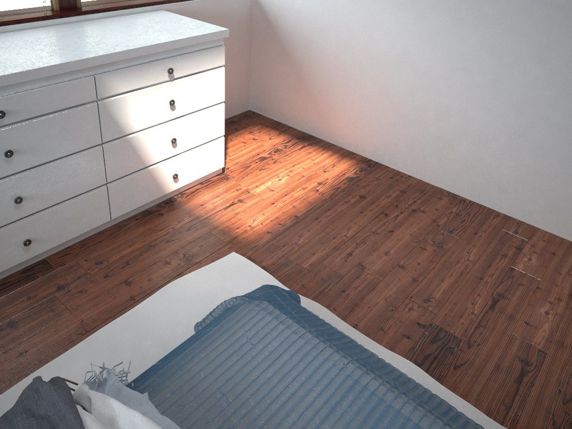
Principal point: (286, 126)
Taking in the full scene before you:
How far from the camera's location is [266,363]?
55.4 inches

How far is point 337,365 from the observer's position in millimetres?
1414

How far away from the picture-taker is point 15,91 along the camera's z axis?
1844 millimetres

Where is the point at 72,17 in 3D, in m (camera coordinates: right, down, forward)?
(-1.10, -0.56, 2.51)

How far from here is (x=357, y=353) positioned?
1523 millimetres

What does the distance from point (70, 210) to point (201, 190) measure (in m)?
0.76

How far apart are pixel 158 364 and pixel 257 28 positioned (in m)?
2.54

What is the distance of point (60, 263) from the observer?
85.0 inches

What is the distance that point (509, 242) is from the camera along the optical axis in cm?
248

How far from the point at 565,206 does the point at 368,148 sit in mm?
1161

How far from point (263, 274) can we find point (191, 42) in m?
1.16

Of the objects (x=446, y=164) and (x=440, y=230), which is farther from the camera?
(x=446, y=164)

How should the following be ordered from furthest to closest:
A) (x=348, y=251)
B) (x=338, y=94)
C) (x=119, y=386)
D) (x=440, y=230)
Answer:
1. (x=338, y=94)
2. (x=440, y=230)
3. (x=348, y=251)
4. (x=119, y=386)

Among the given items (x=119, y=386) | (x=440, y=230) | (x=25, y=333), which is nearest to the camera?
(x=119, y=386)

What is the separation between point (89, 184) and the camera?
2204 millimetres

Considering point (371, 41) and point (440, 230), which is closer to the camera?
point (440, 230)

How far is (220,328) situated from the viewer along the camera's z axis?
1.52m

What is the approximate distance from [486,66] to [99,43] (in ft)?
6.29

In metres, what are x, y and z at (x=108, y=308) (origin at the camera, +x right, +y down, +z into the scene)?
(-0.71, 0.73, 1.94)

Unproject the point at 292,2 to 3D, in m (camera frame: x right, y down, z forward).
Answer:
(0.05, -0.82, 3.25)

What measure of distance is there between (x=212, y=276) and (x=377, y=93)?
153 centimetres

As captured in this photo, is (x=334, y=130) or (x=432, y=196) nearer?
(x=432, y=196)

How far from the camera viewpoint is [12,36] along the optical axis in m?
2.22
